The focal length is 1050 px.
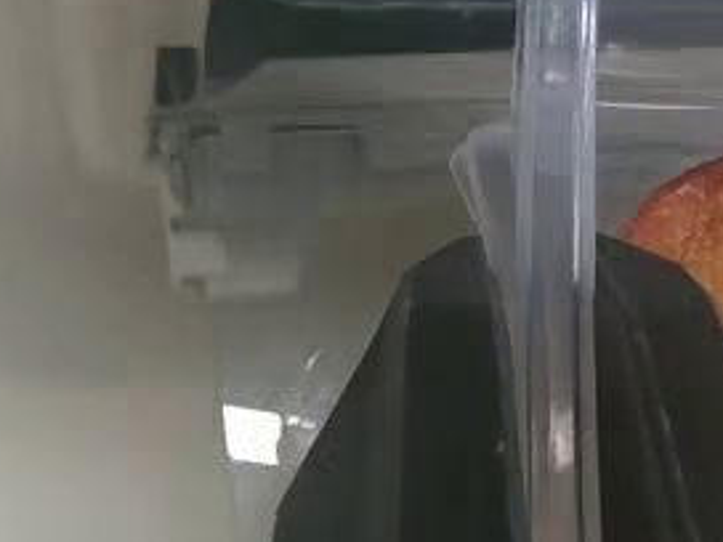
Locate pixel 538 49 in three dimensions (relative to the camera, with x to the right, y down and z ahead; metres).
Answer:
(0.015, -0.019, 0.087)

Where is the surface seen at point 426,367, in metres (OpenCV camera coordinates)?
(0.004, 0.006, 0.071)

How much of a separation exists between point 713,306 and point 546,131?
2.0cm

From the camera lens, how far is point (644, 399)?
0.069 meters

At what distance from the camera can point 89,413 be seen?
18.1 centimetres

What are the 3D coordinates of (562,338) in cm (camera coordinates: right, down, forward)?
(1.5, 0.5, 7.9)

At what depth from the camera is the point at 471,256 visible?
83mm

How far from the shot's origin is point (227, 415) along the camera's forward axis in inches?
7.12

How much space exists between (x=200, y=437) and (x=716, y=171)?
0.096m

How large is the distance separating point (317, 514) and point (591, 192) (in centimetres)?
3.5

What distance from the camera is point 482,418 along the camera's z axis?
6.7 cm

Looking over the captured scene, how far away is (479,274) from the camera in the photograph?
80 mm

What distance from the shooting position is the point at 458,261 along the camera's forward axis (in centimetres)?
8.2

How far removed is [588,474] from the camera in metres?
0.075

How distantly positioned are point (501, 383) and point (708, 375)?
0.014 metres

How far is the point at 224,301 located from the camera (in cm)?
18.2
